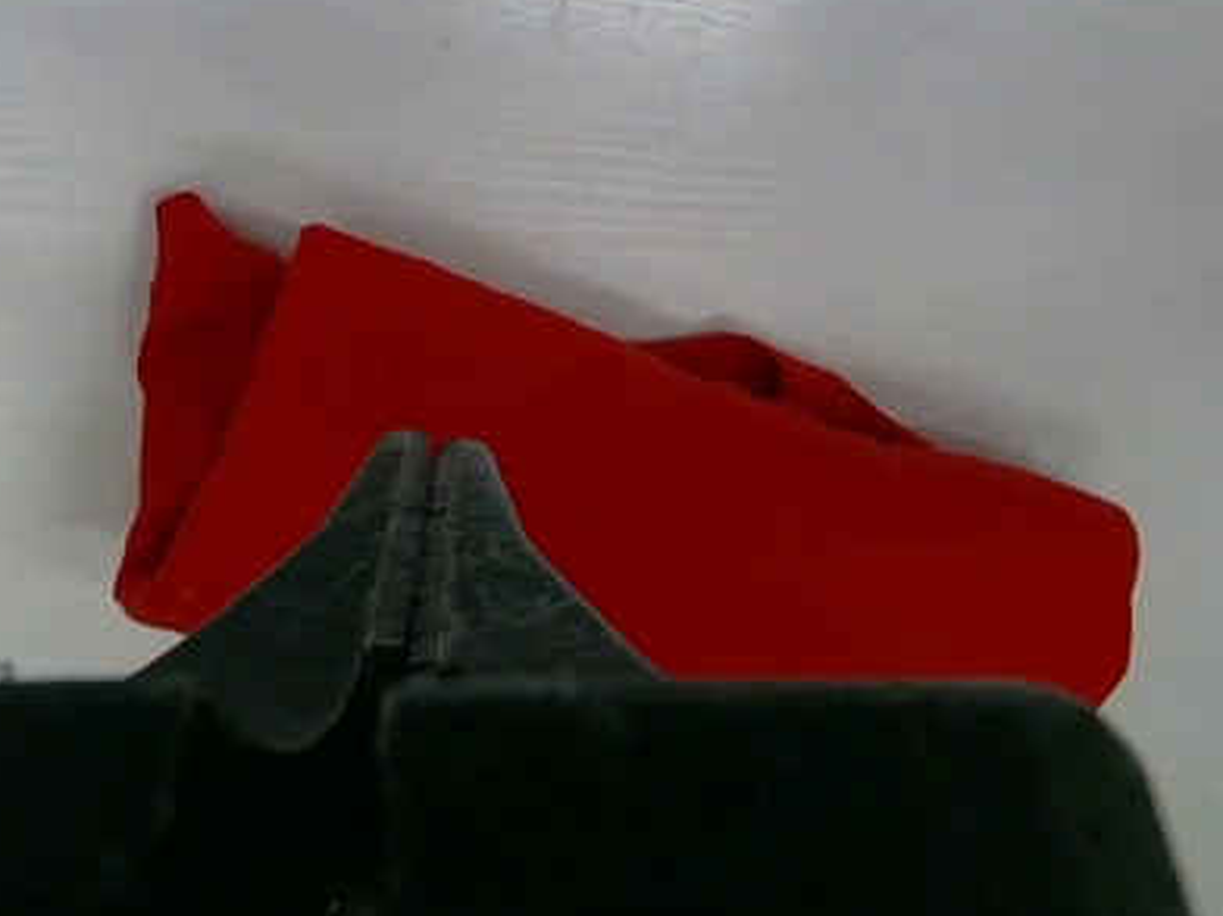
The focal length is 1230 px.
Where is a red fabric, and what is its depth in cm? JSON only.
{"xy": [736, 508], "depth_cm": 27.5}
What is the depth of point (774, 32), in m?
0.300
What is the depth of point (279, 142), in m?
0.278
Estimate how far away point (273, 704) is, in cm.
7.1
